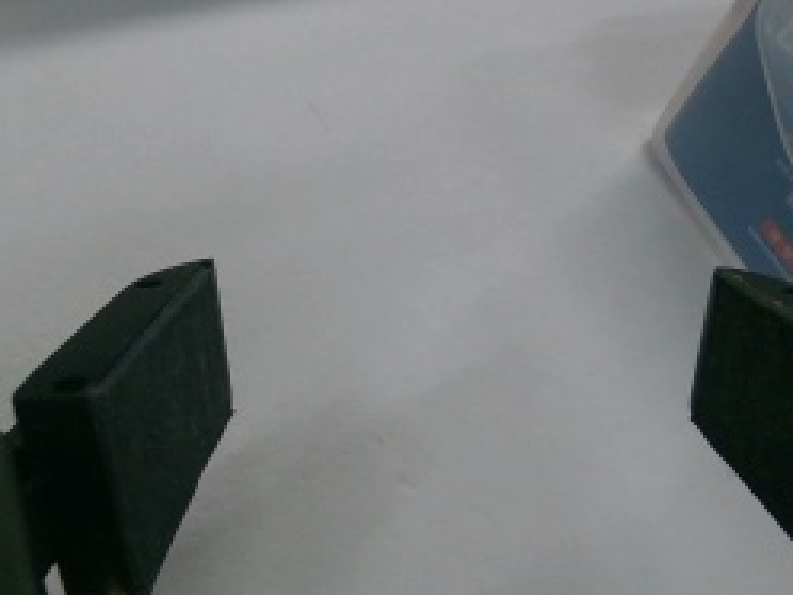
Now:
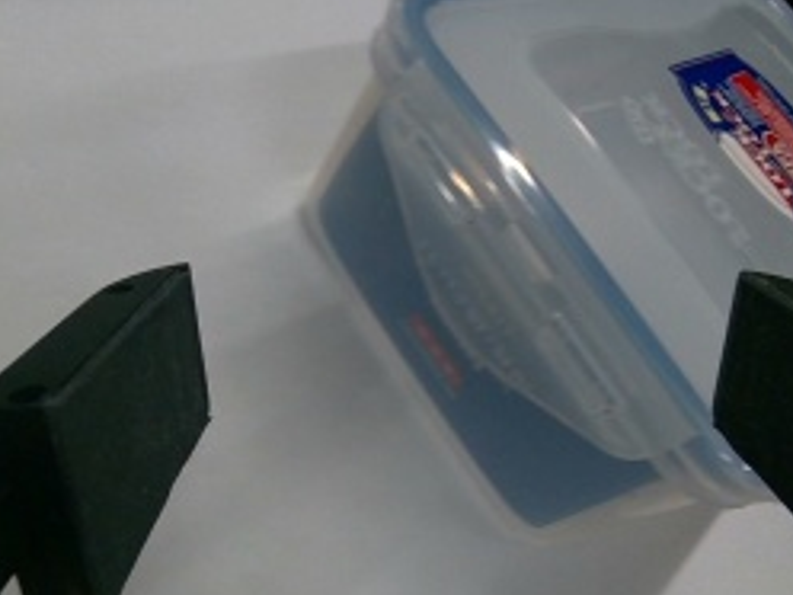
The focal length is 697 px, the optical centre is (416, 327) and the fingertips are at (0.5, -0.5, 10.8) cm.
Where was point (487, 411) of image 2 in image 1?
out of view
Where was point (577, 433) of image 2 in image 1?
out of view
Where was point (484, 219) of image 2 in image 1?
out of view
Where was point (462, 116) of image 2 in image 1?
out of view
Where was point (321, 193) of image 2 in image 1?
[670, 122]
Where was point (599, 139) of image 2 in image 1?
out of view
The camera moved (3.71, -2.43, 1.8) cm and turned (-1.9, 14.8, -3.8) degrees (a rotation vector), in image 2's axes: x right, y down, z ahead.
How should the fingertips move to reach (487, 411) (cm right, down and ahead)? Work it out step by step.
In image 1: out of view, so can't triangulate
Estimated depth ≈ 16.0 cm
Right of the camera = (x - centre x) * depth / focal length = (487 - 416) * 16.0 / 697 = 1.6 cm
Down from the camera = (y - centre y) * depth / focal length = (411 - 327) * 16.0 / 697 = 1.9 cm
From the fingertips = (right, down, depth) - fingertips = (1.6, 1.9, 16.0) - (0.5, -0.5, 10.8) = (1.1, 2.4, 5.2) cm
Would the fingertips close on that exact spot? no
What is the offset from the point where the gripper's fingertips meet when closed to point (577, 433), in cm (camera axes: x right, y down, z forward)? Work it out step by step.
In image 1: out of view, so can't triangulate
Estimated depth ≈ 14.0 cm
Right of the camera = (x - centre x) * depth / focal length = (577 - 416) * 14.0 / 697 = 3.2 cm
Down from the camera = (y - centre y) * depth / focal length = (433 - 327) * 14.0 / 697 = 2.1 cm
From the fingertips = (right, down, depth) - fingertips = (3.2, 2.1, 14.0) - (0.5, -0.5, 10.8) = (2.7, 2.6, 3.2) cm
Would the fingertips close on that exact spot? no
